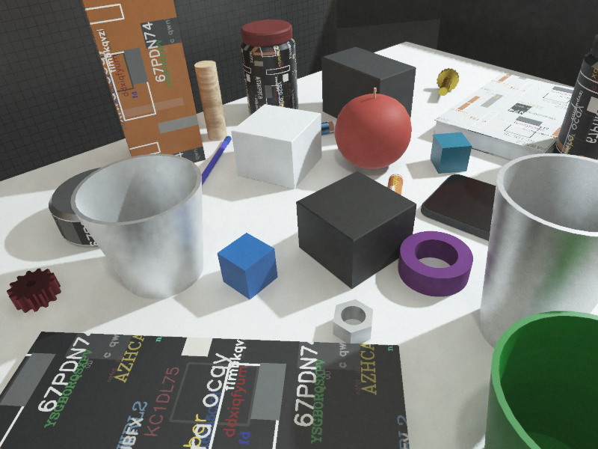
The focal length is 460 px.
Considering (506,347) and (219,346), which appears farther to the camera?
(219,346)

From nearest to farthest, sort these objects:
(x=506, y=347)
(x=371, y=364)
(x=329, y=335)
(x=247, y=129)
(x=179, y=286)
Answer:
(x=506, y=347)
(x=371, y=364)
(x=329, y=335)
(x=179, y=286)
(x=247, y=129)

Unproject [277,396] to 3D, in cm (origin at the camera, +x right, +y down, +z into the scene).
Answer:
(-1.3, 10.1, 26.8)

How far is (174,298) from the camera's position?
1.143 feet

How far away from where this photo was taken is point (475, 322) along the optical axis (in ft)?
1.04

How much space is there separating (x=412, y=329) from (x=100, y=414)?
0.665ft

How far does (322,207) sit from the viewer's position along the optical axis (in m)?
0.35

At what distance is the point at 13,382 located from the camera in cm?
28.5

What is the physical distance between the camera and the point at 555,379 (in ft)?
0.75

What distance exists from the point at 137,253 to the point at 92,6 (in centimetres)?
22.7

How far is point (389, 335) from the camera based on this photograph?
31.1 centimetres

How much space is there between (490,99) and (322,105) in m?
0.20

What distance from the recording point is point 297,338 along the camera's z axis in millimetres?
313

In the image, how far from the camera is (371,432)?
0.817 ft

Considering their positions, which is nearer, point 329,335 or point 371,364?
point 371,364

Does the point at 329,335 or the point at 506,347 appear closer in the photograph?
the point at 506,347

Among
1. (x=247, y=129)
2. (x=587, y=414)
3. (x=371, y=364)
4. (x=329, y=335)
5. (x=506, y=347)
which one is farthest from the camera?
(x=247, y=129)

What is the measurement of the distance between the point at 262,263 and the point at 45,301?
6.61 inches

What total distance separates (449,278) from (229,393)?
16.9 centimetres

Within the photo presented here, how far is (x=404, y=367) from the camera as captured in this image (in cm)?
29.1

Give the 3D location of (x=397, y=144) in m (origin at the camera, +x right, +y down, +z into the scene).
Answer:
(0.095, -0.077, 0.439)

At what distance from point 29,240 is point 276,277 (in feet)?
0.77

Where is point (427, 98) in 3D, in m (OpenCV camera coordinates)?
(0.171, -0.168, 0.610)
